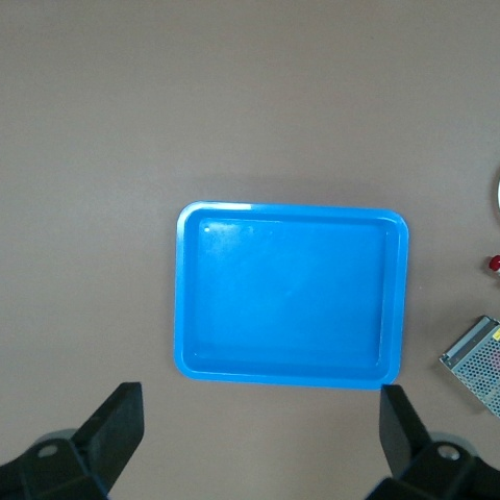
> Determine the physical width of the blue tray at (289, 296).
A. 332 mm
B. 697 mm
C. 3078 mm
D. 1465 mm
A. 332 mm
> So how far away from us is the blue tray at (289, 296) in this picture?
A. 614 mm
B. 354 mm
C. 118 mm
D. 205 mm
A. 614 mm
